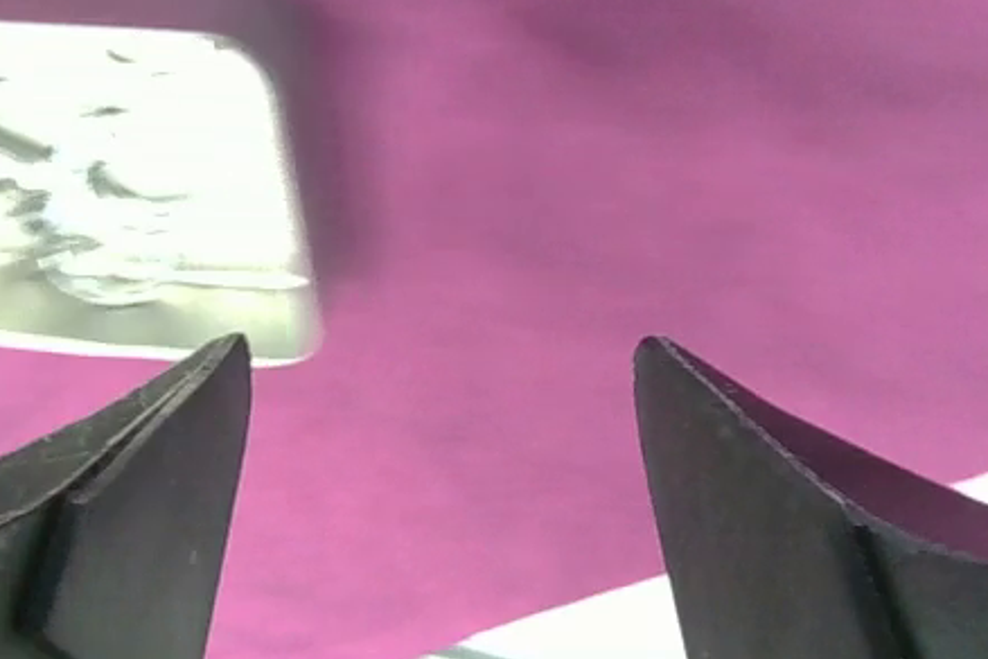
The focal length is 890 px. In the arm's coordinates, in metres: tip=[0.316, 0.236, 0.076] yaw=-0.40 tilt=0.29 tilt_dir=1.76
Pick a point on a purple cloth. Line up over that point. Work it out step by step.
Purple cloth: at (738, 3)
Going straight down, the gripper lands at: (491, 157)
Error right in the picture ≈ 0.047 m
Error up in the picture ≈ 0.040 m
Picture right, in the arm's axes = (cos(yaw), sin(yaw)) = (cos(-0.40), sin(-0.40)) = (0.921, -0.389)
Picture up, in the arm's axes = (-sin(yaw), cos(yaw)) = (0.389, 0.921)
Move = error right × picture right + error up × picture up = 0.047 × (0.921, -0.389) + 0.040 × (0.389, 0.921) = (0.059, 0.019) m
Goal = tip + move = (0.316, 0.236) + (0.059, 0.019) = (0.375, 0.255) m
Distance to move = √(0.059² + 0.019²) = 0.062 m
Lined up to begin with (within 0.02 m)? 0.062 ≥ 0.02, so no
